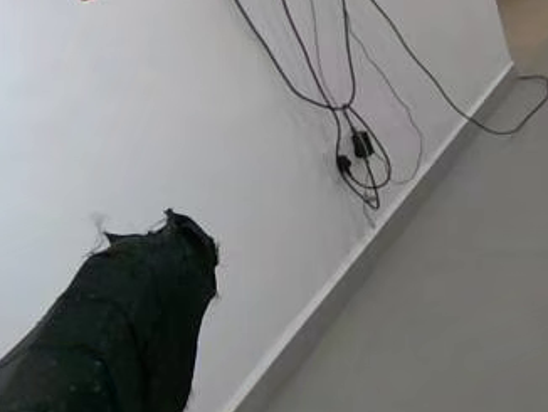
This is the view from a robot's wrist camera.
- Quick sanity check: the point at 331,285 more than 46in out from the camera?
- Yes.
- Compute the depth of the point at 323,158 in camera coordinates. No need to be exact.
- 1.51m.
